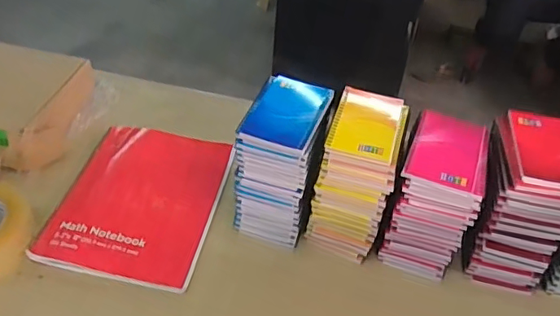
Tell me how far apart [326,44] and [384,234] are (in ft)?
6.394

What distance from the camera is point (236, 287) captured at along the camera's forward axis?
0.754m

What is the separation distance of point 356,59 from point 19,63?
1.845 meters

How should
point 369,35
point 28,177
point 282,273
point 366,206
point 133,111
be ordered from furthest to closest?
1. point 369,35
2. point 133,111
3. point 28,177
4. point 282,273
5. point 366,206

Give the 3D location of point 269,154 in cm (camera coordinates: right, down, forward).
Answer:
(-1.4, -0.5, 68.9)

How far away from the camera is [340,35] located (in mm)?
2552

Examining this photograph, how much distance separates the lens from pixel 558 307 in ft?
2.501

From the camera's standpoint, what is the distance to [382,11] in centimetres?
247.1

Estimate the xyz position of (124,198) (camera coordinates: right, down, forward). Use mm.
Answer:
(-241, 63, 823)

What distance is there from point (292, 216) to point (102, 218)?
0.283 metres

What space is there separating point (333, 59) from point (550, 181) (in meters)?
2.035

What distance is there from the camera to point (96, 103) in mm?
1007

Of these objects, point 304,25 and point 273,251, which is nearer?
point 273,251

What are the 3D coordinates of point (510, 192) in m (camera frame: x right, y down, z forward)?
(0.289, 0.043, 0.662)

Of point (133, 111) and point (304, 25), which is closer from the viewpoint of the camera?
point (133, 111)

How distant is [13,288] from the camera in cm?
71.7

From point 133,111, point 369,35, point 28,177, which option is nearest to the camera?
point 28,177

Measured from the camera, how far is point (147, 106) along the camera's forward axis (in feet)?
3.501

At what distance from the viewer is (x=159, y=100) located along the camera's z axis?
108.3 centimetres

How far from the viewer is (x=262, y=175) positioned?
0.724 m

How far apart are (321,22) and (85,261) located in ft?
6.621

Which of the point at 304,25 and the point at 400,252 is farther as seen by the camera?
the point at 304,25

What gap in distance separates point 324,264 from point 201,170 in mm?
256
